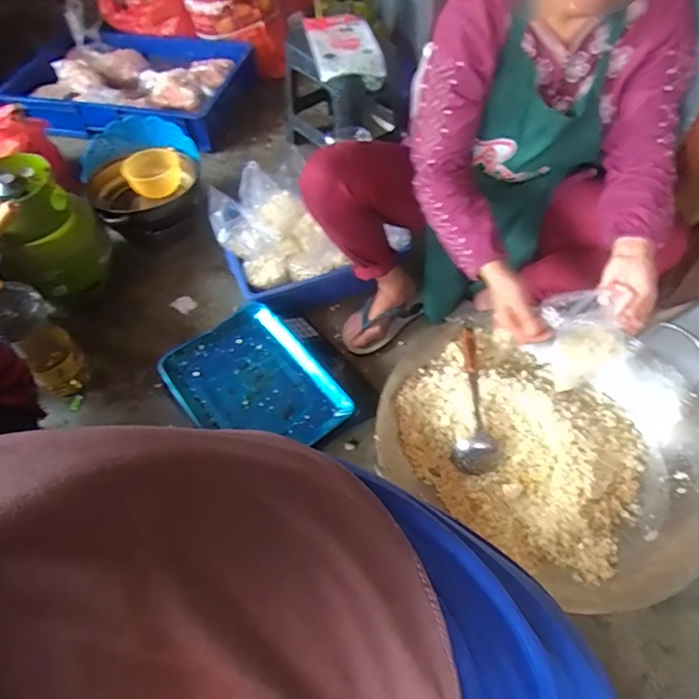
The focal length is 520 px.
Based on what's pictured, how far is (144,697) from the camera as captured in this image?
100mm

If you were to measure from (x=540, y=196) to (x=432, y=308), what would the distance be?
1.036ft

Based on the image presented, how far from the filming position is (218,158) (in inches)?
60.68

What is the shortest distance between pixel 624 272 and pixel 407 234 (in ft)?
1.654

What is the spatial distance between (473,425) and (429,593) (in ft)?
2.596

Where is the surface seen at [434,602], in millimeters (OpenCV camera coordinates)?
(26, 78, 160)

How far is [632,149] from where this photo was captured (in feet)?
2.722

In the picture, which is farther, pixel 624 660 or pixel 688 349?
pixel 688 349

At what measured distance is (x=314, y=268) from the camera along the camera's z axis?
1120mm

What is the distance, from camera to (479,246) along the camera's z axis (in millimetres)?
783

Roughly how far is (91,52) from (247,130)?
0.573 meters

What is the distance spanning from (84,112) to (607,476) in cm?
159.2

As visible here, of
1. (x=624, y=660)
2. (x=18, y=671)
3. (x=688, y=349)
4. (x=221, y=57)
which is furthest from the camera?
(x=221, y=57)

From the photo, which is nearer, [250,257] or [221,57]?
[250,257]

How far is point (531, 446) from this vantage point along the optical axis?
91.3 cm

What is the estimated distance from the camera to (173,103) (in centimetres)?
159.6

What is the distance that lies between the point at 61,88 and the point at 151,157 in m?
0.577

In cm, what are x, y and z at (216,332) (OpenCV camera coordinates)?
(-26.5, -3.5, 103.9)

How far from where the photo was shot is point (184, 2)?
5.111 ft

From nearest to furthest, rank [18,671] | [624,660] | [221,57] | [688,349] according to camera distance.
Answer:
[18,671] < [624,660] < [688,349] < [221,57]

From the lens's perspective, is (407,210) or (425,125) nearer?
(425,125)

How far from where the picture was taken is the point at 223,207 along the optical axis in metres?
1.112

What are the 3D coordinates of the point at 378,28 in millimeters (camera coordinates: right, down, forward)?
(97, -1089, 1771)
